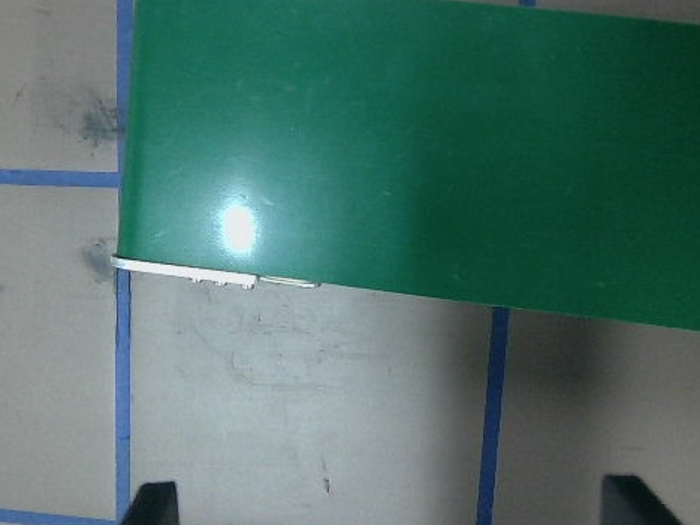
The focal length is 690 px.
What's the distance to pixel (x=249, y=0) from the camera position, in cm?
34.8
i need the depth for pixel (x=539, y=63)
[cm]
34.6
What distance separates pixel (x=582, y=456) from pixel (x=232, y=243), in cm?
26.0
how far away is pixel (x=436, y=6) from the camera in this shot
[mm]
344
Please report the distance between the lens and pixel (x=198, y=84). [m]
0.357
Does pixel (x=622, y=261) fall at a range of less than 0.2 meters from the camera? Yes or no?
No
